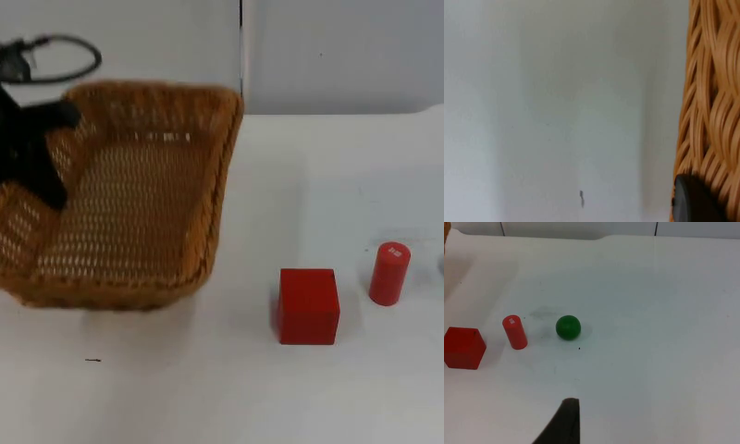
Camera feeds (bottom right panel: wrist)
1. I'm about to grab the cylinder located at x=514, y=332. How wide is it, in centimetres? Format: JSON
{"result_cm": 2.8}
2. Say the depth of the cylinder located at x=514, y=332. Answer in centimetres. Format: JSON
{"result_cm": 46.4}
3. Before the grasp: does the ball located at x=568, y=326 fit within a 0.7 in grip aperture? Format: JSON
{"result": false}
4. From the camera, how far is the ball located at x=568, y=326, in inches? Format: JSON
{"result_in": 19.2}
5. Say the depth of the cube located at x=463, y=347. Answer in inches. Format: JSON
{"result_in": 17.4}
